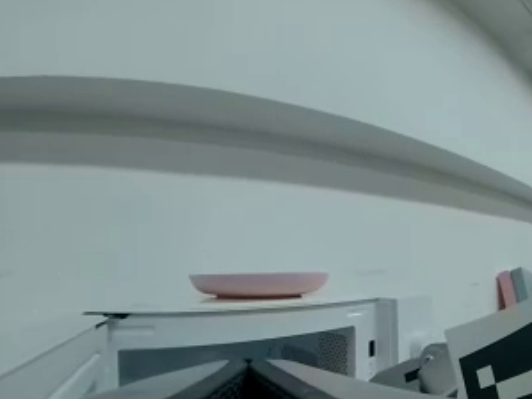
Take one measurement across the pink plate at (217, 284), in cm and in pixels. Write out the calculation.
Physical size ~ 19.7 cm
Edges: (194, 285), (321, 285)
Size in pixels = 321 - 194 = 127 px
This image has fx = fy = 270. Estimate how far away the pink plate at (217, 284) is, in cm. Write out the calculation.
Distance = focal length * physical size / size in pixels = 270 * 19.7 / 127 = 41.9 cm
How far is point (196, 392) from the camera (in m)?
0.079
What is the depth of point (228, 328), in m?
0.248
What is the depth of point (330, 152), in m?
0.871
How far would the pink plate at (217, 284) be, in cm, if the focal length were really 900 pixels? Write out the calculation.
Distance = focal length * physical size / size in pixels = 900 * 19.7 / 127 = 139.6 cm
